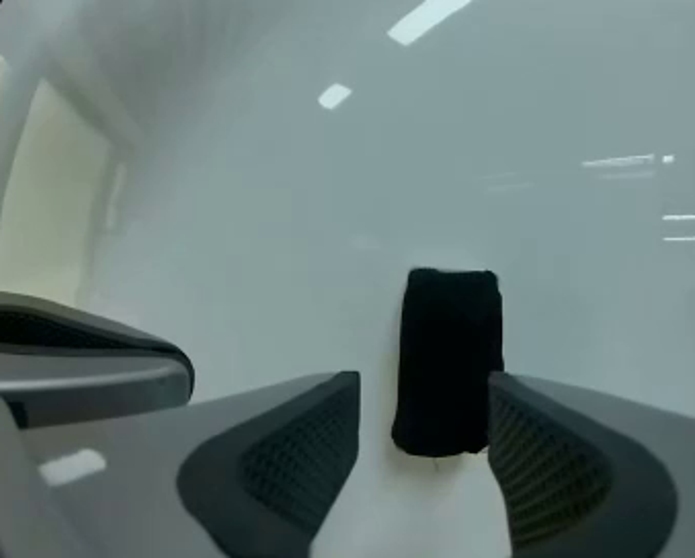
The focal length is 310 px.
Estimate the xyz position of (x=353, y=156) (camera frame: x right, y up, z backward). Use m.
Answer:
(0.002, 0.082, -0.201)

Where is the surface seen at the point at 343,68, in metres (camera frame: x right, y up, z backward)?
(-0.010, 0.153, -0.198)

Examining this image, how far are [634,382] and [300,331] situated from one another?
0.266m

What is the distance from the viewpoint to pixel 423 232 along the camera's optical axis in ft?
0.652

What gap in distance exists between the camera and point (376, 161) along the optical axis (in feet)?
0.653

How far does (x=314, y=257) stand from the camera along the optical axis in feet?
0.680

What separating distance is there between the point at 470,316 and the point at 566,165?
14.5 centimetres

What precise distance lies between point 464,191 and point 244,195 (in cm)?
15.1

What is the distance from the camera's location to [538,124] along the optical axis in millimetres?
184

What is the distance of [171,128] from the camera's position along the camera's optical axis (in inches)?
8.43

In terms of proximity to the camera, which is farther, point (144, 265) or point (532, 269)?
point (144, 265)

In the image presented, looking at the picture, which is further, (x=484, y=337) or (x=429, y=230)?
(x=429, y=230)

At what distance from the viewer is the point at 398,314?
0.667 feet

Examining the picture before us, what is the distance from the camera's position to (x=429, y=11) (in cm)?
18.7

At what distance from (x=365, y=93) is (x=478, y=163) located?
3.81 inches

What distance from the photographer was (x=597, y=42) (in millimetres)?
169

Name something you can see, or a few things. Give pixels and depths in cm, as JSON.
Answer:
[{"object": "eraser", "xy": [447, 357], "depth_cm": 16.6}]
